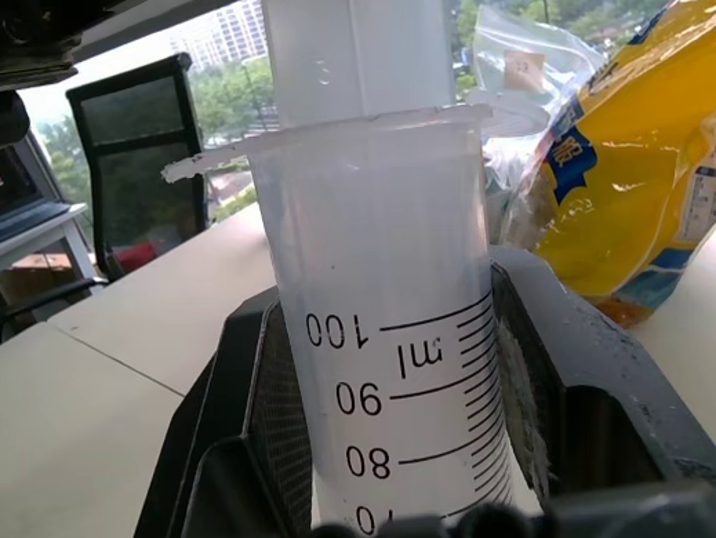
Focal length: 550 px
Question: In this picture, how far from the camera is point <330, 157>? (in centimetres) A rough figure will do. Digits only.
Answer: 7

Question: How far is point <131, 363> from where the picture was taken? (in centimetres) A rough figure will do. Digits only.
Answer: 41

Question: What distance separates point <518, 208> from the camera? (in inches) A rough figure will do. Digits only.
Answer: 13

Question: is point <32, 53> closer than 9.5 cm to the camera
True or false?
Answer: False

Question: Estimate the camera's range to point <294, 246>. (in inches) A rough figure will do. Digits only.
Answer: 3

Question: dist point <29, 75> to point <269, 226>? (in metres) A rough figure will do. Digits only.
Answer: 0.10

